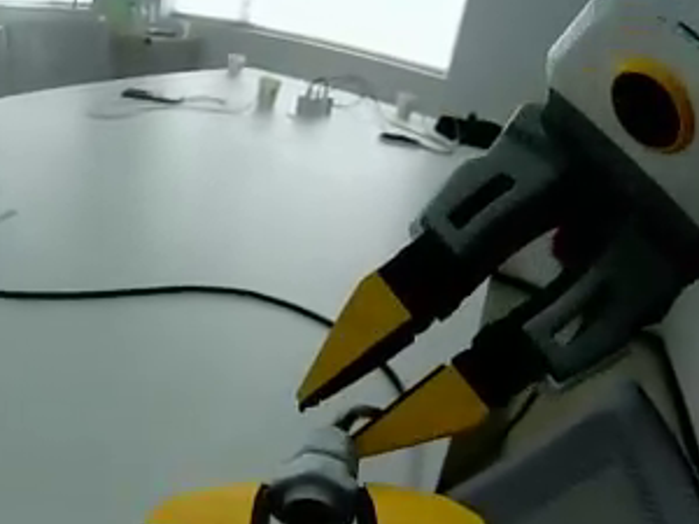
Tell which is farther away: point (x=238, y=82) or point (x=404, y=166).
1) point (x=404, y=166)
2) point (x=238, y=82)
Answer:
2
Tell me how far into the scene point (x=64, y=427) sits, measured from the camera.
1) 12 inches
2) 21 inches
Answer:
1
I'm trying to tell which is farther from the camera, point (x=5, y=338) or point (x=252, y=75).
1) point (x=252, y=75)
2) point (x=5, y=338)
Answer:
1
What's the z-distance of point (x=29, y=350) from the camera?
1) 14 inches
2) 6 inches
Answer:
1
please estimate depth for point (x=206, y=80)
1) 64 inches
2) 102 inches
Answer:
1
